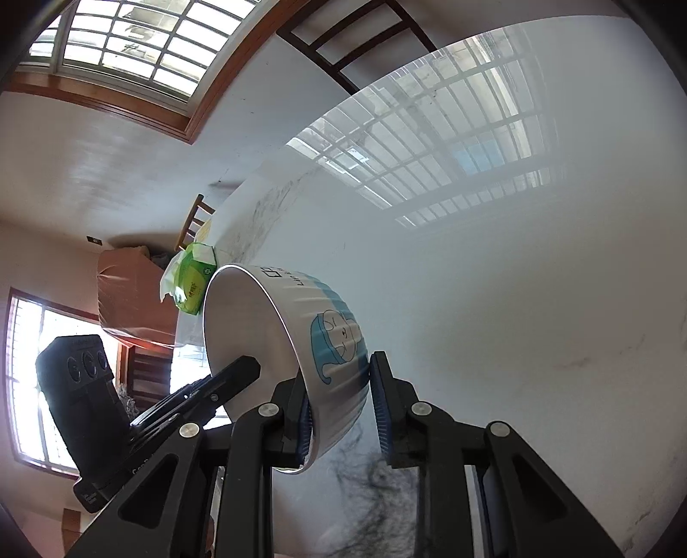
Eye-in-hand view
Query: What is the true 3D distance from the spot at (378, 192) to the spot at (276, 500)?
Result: approximately 0.340 m
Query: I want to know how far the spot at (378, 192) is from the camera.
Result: approximately 0.221 m
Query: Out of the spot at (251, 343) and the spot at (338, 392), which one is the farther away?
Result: the spot at (251, 343)
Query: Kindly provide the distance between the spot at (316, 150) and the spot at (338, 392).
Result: approximately 0.324 m
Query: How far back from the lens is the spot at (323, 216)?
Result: approximately 0.271 m
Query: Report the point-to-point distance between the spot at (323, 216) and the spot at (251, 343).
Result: approximately 0.156 m
